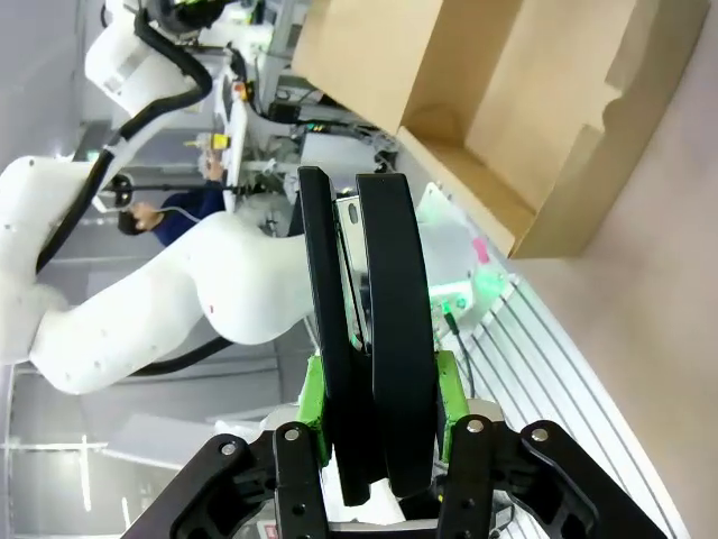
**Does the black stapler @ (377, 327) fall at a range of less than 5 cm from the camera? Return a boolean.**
False

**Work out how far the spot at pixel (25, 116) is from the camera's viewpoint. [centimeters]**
Estimated at 260.8 cm.

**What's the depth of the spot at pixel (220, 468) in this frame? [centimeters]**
That's 9.4 cm.

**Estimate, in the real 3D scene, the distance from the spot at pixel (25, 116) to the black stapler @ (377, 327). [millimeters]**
About 4210 mm, straight-line.

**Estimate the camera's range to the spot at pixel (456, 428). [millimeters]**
That's 105 mm.

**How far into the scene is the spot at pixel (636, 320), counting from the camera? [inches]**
Around 10.0 in.

